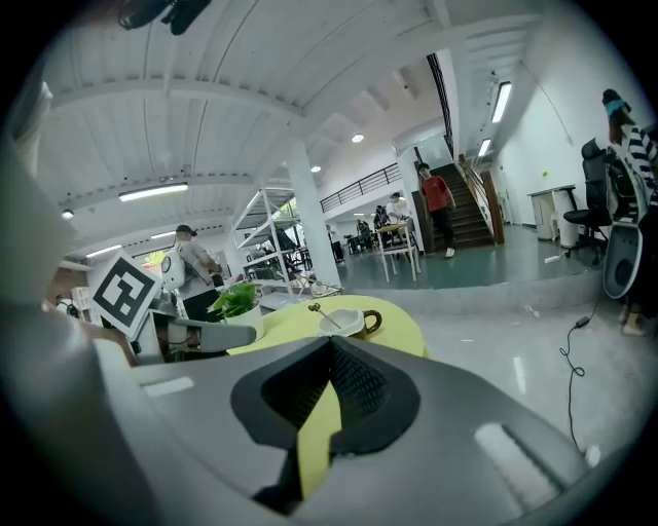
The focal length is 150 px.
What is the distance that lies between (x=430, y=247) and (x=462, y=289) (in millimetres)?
1724

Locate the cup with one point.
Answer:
[344,324]

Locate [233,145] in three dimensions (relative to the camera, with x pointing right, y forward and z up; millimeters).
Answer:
(-1496, 1838, 1785)

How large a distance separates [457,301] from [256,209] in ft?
9.35

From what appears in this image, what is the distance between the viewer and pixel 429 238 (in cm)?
264.7

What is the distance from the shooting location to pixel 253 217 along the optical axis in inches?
102.00

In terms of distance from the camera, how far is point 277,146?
6.793 ft

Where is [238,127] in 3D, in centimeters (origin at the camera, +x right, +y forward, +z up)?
(-126.3, 153.7, 181.3)

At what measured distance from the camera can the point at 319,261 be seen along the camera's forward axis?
2104 mm

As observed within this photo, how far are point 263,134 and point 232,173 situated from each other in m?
1.19

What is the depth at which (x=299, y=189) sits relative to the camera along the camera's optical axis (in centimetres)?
202.4

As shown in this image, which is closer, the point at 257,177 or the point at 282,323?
the point at 282,323

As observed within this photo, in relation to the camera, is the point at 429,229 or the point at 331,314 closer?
the point at 331,314

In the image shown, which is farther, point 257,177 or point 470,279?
point 257,177

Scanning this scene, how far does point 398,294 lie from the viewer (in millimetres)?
1634

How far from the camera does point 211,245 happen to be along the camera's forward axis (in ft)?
15.67

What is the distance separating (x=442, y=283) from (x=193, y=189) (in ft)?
15.18

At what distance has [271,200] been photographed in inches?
86.58
